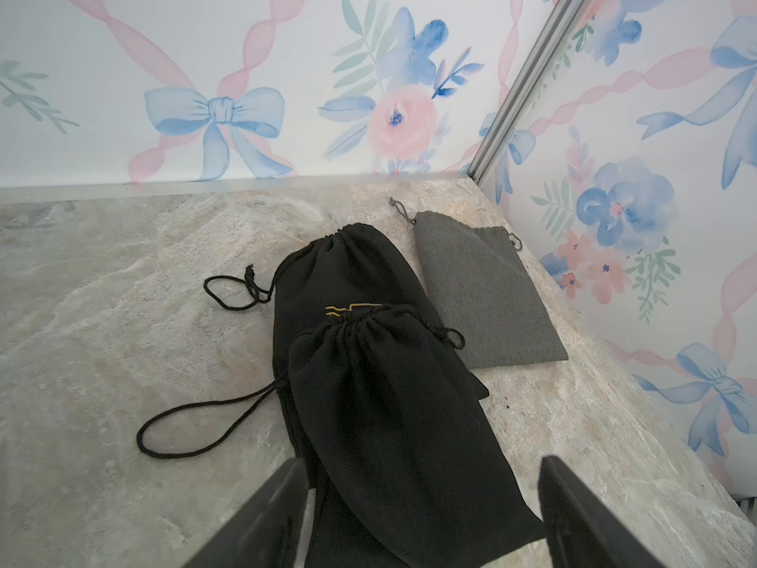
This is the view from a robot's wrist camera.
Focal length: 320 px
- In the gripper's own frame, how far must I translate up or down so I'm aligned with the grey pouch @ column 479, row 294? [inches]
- down 4.9 in
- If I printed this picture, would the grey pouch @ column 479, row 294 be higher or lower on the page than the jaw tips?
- higher
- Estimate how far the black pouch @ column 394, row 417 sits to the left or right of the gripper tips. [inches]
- left 0.8 in
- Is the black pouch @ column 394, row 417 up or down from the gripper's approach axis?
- down
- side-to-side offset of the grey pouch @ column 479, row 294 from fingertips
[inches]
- right 3.1 in
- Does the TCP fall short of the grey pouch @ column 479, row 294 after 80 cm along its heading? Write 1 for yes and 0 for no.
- 0
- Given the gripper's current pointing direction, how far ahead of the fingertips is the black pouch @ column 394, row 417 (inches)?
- about 3.7 in
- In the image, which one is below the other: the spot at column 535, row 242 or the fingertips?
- the fingertips
